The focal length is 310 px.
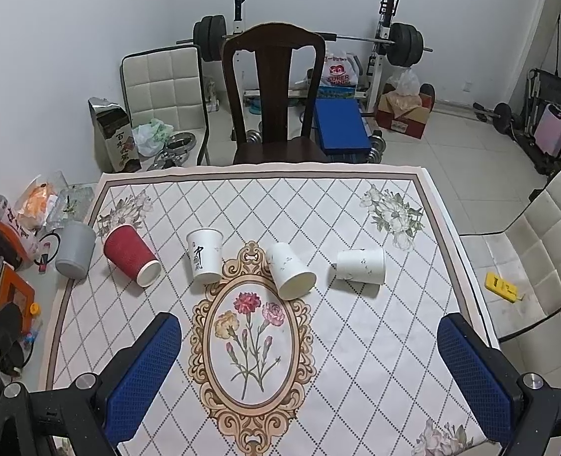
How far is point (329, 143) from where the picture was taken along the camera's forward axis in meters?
1.650

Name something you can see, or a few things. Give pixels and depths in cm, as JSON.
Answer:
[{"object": "tabletop", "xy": [361, 367], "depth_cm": 46.7}]

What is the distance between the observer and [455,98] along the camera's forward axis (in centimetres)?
236.6

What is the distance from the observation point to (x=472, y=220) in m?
1.616

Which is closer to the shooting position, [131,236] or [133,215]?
[131,236]

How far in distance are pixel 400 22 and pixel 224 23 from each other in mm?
1320

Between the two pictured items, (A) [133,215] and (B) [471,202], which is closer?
(A) [133,215]

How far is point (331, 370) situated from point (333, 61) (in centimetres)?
196.0

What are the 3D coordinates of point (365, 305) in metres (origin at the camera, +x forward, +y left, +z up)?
(0.539, -0.155, -0.144)

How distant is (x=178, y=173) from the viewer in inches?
30.14

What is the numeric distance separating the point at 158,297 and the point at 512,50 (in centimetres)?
320.9

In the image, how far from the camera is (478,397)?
69 mm

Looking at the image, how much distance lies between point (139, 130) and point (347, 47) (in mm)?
1699

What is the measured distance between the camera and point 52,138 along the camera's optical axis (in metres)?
0.800

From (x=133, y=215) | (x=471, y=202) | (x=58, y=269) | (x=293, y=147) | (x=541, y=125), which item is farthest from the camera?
(x=541, y=125)

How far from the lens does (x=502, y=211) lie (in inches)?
65.48

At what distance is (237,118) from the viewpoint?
50.70 inches

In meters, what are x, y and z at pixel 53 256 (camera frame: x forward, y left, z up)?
(0.611, 0.571, -0.070)
